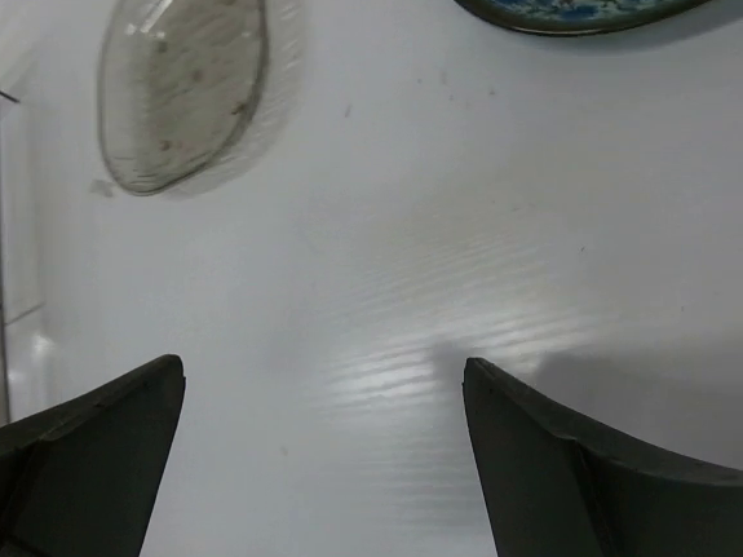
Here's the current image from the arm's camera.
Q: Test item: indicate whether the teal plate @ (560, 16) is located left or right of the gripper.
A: Right.
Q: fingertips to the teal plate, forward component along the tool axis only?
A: 101mm.
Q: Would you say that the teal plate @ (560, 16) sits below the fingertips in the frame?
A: No.
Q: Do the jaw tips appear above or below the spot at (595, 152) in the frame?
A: Below.
